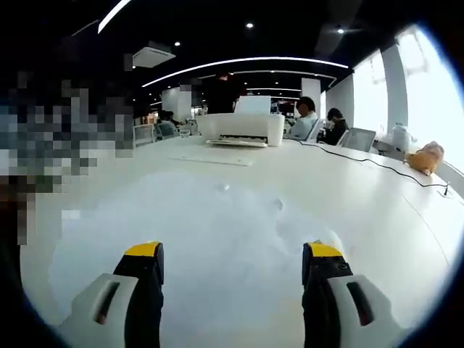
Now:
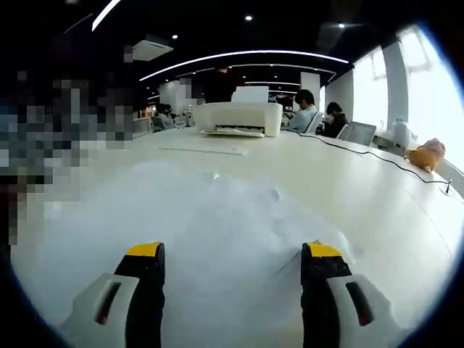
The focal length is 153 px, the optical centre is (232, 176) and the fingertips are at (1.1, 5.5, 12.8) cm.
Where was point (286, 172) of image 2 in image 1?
[287, 182]
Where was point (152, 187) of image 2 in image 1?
[161, 198]
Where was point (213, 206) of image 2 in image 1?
[219, 214]
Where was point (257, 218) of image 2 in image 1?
[260, 226]
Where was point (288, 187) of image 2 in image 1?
[291, 195]
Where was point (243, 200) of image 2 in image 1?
[247, 208]
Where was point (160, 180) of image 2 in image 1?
[168, 191]
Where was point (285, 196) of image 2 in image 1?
[287, 204]
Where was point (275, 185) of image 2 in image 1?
[279, 194]
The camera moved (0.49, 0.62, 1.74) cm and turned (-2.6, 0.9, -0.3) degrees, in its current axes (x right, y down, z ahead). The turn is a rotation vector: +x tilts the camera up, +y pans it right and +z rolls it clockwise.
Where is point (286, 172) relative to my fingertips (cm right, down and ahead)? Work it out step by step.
Match in image 1: (287, 182)
Lens distortion: small
Without the rotation = (287, 182) rotated by (2.6, -0.9, 0.3) degrees = (284, 175)
Parallax in y = 175 − 172 = 3 px, too small to triangulate
Estimated depth ≈ 27.3 cm
Right of the camera ≈ 10.0 cm
Down from the camera ≈ -0.8 cm
Offset = (right, down, depth) − fingertips = (10.0, -0.8, 27.3) − (1.1, 5.5, 12.8) = (8.9, -6.3, 14.5) cm
Between the fingers? no
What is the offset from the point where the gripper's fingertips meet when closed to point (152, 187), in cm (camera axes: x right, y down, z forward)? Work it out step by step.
Match in image 1: (161, 198)
Lens distortion: small
Without the rotation = (161, 198) rotated by (2.6, -0.9, 0.3) degrees = (158, 191)
Parallax in x = 158 − 152 = 6 px, too small to triangulate
Estimated depth ≈ 21.9 cm
Right of the camera ≈ -12.7 cm
Down from the camera ≈ 1.8 cm
Offset = (right, down, depth) − fingertips = (-12.7, 1.8, 21.9) − (1.1, 5.5, 12.8) = (-13.8, -3.7, 9.1) cm
Between the fingers? no
